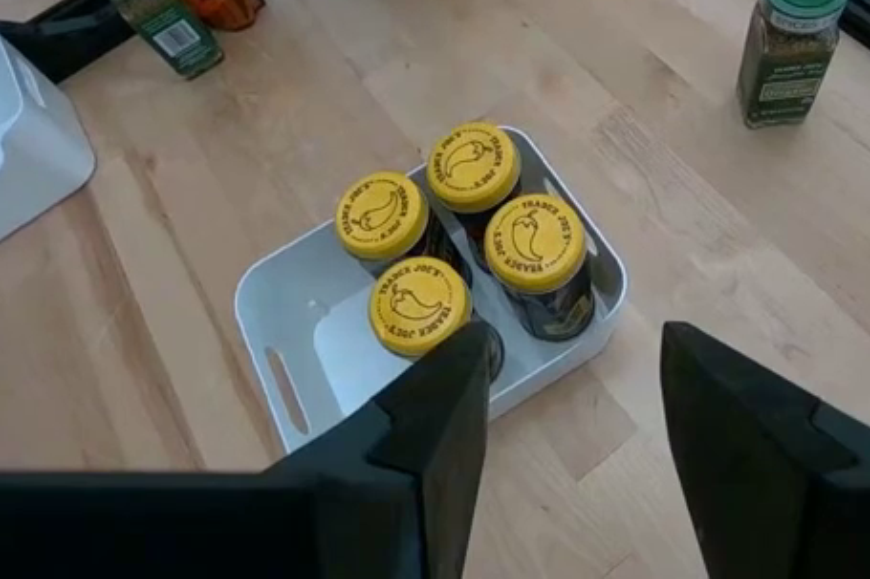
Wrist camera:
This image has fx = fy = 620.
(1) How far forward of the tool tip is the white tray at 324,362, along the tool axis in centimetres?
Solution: 25.9
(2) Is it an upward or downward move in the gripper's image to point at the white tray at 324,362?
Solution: down
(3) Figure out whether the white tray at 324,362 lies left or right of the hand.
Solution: left
